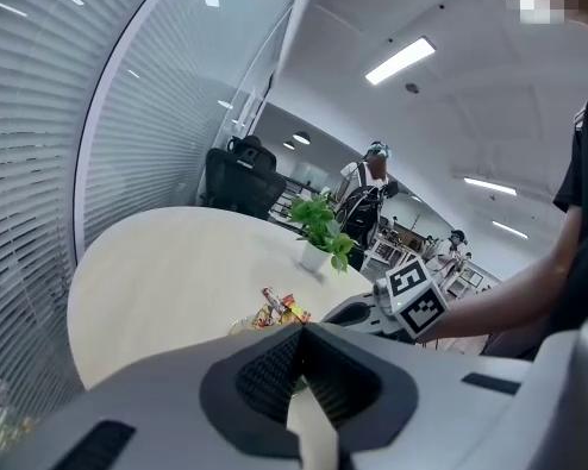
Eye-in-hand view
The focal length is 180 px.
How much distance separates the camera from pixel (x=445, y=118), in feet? 8.6 feet
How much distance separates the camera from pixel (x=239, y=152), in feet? 3.3 feet
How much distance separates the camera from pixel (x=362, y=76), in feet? 8.7 feet
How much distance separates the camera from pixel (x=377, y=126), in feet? 10.6 feet
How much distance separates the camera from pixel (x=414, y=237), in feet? 14.3 feet
